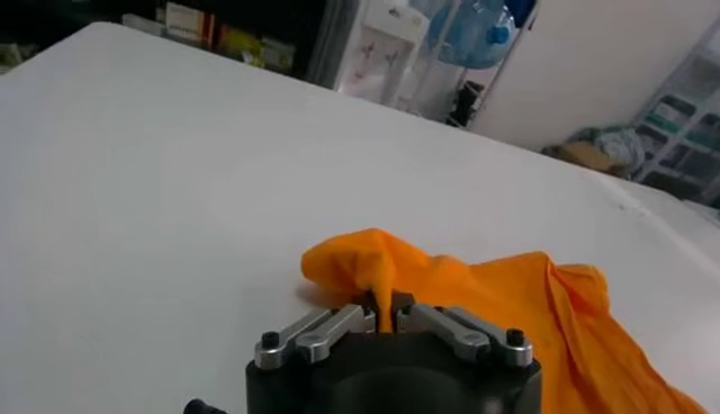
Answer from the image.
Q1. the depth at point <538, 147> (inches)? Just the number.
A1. 93.1

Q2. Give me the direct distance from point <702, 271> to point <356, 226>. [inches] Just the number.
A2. 22.6

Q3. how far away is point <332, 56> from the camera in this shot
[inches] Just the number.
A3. 59.9

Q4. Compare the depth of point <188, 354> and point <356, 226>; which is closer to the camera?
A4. point <188, 354>

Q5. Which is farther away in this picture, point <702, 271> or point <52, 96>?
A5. point <702, 271>

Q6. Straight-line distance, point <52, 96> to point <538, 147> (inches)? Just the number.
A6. 98.6

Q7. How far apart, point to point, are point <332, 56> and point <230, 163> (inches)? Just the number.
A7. 52.2

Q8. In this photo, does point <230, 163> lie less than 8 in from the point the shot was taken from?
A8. No.

